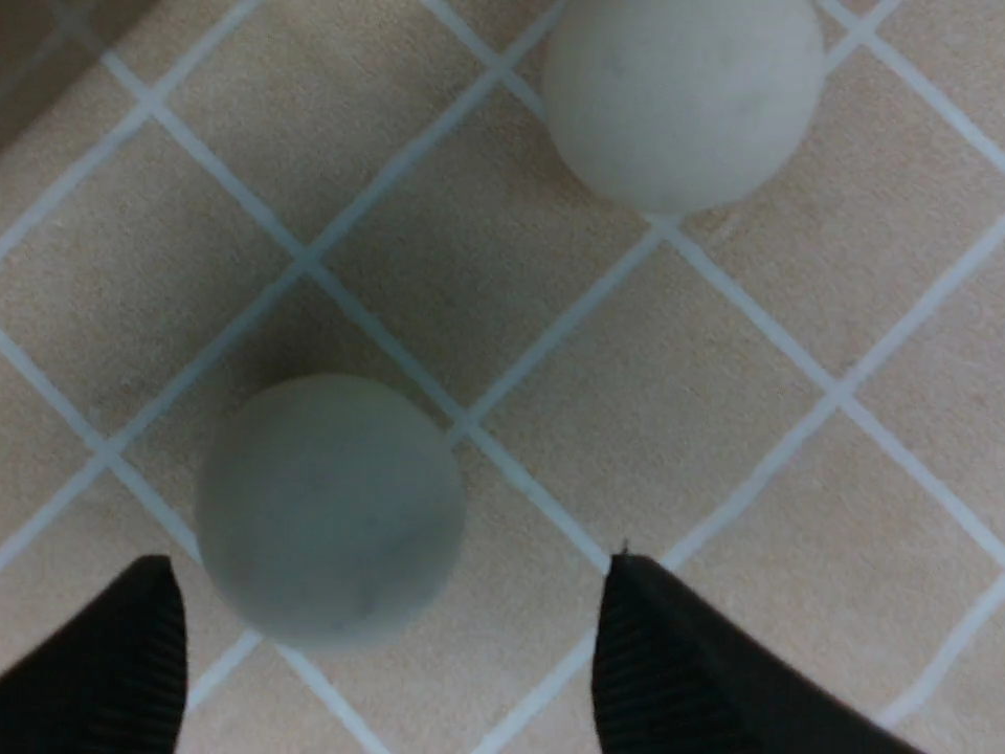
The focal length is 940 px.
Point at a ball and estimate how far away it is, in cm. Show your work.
Pixel: (331, 490)
Edge pixels: (235, 611), (424, 413)
Size in the image = √((424 − 235)² + (611 − 413)²) = 274 px
Real size ≈ 3.7 cm
Distance from the camera = focal length × real size ÷ size in the image = 940 × 3.7 ÷ 274 = 12.7 cm
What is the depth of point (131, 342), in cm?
16.1
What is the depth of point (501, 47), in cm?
16.3
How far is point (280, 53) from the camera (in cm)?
16.4
